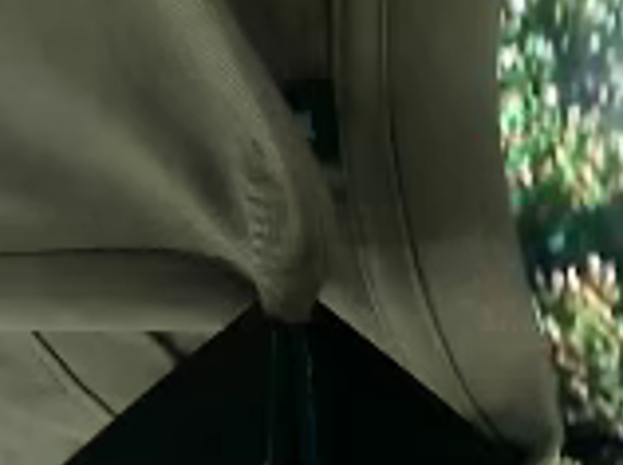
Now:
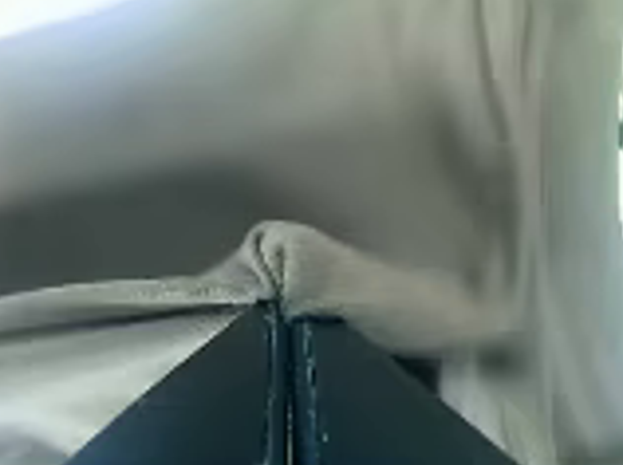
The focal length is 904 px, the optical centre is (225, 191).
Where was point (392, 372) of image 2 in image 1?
on the gripper
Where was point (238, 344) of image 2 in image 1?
on the gripper
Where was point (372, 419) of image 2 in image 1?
on the gripper
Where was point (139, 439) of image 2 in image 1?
on the gripper
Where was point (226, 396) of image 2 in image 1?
on the gripper
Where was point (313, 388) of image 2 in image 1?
on the gripper
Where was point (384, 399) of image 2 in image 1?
on the gripper
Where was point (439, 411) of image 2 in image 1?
on the gripper
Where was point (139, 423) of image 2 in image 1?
on the gripper
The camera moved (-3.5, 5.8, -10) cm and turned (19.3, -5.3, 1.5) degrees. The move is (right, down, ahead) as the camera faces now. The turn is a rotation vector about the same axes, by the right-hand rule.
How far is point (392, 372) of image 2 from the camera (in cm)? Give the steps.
Match in image 1: it moves with the camera, so can't triangulate
Depth ≈ 12.8 cm
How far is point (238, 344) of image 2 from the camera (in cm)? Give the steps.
Match in image 1: it moves with the camera, so can't triangulate
Depth ≈ 13.9 cm
